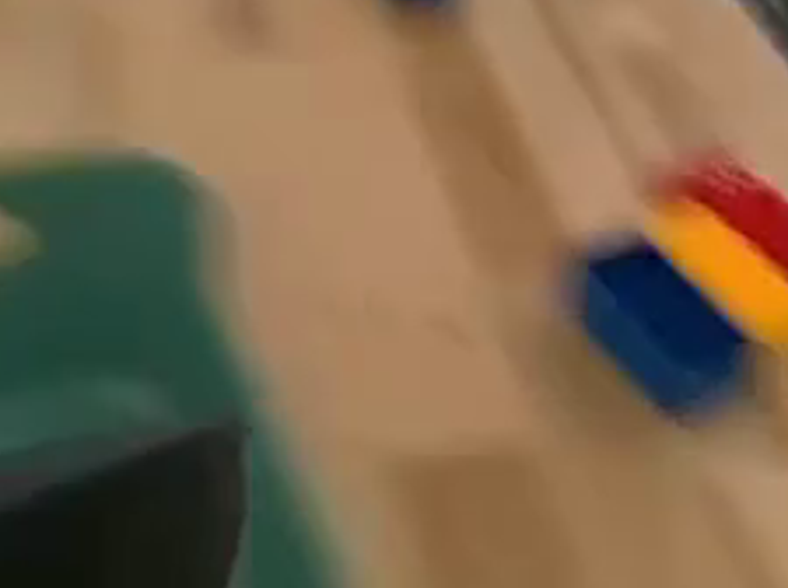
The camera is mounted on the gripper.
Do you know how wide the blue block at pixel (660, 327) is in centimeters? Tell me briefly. Around 3.6 centimetres, I'd say.
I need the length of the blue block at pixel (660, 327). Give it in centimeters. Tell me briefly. I make the blue block at pixel (660, 327) about 6.4 centimetres.
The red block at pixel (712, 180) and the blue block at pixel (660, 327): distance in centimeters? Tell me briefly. About 7.8 centimetres, straight-line.
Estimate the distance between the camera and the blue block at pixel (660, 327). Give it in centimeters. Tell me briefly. Somewhere near 37.0 centimetres.
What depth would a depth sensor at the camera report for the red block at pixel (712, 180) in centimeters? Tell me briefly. 42.2 centimetres or so.
